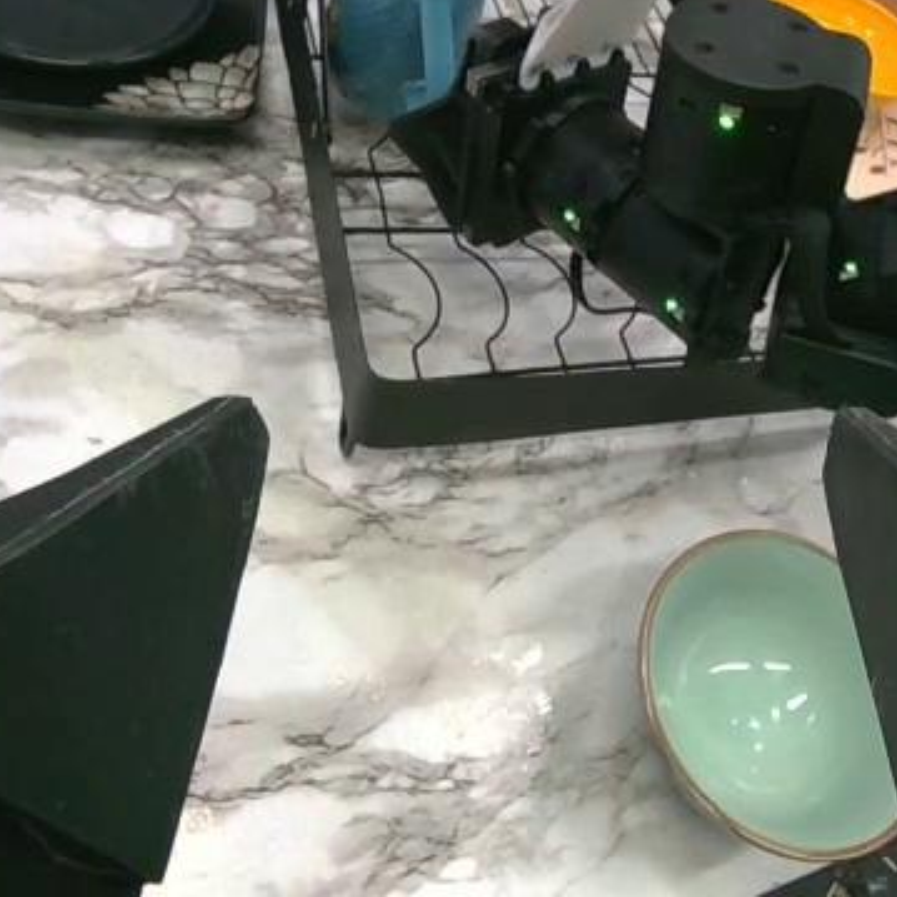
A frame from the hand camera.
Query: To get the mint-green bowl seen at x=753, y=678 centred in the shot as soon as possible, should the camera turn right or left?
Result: Right
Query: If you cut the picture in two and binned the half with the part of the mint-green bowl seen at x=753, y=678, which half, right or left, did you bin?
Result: Right
